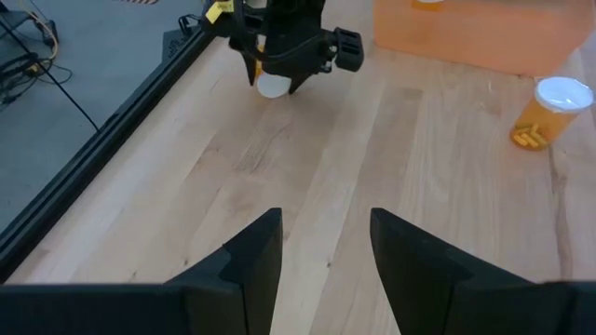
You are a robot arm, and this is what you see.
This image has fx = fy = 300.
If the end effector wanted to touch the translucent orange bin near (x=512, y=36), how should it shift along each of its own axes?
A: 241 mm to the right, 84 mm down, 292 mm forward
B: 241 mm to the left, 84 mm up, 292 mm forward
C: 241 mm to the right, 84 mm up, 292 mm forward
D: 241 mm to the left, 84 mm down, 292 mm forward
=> C
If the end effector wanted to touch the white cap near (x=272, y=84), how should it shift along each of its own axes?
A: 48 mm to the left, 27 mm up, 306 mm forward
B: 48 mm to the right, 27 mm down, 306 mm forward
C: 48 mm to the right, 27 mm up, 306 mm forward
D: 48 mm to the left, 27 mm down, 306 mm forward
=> A
